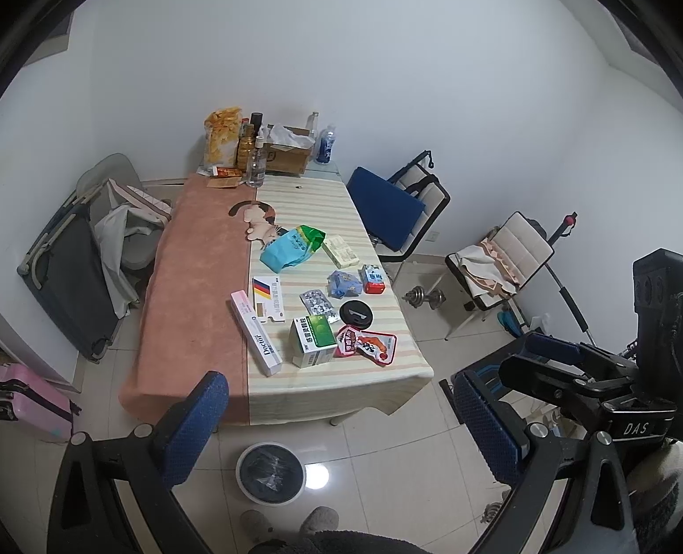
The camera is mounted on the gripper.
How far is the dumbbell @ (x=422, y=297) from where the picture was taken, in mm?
about 1691 mm
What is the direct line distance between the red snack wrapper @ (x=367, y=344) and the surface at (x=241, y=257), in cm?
about 39.5 cm
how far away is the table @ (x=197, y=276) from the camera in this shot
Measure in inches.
about 23.8 in
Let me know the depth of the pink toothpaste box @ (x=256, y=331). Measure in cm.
about 53.5 cm
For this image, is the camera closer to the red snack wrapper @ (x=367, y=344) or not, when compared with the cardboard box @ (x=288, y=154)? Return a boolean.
true
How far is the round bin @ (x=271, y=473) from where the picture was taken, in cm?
about 75.4 cm
